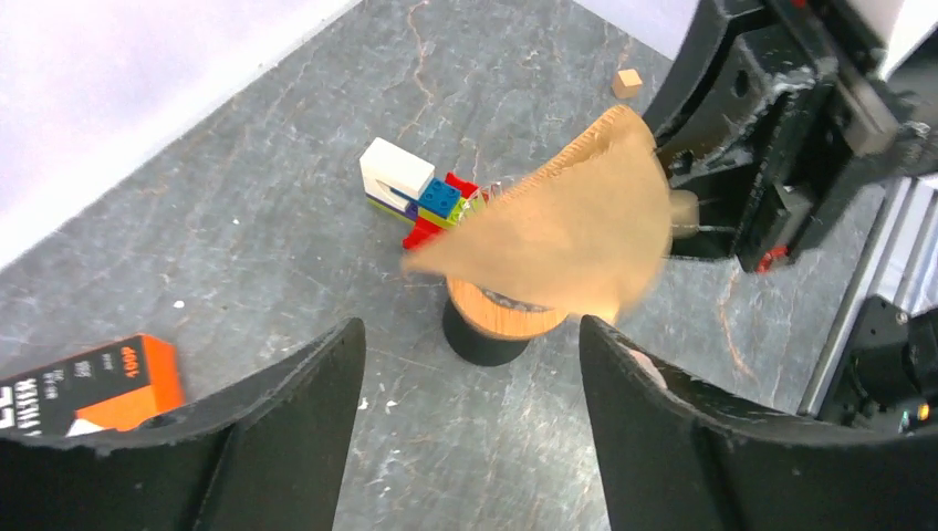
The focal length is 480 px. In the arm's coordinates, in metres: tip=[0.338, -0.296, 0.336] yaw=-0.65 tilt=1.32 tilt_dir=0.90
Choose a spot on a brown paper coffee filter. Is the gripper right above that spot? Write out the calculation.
Brown paper coffee filter: pixel (564, 242)
Where the gripper would land: (447, 435)
Gap right in the image ≈ 0.041 m
Gap up in the image ≈ 0.046 m
Image right, in the arm's axes = (cos(yaw), sin(yaw)) = (cos(-0.65), sin(-0.65)) = (0.796, -0.605)
Image up, in the arm's axes = (-sin(yaw), cos(yaw)) = (0.605, 0.796)
Move = gap right · image right + gap up · image up = 0.041 · (0.796, -0.605) + 0.046 · (0.605, 0.796) = (0.060, 0.012) m
New position = tip + move = (0.338, -0.296) + (0.060, 0.012) = (0.398, -0.284) m
Distance to move = √(0.060² + 0.012²) = 0.061 m
Lined up (within 0.02 m)? 0.061 ≥ 0.02, so no
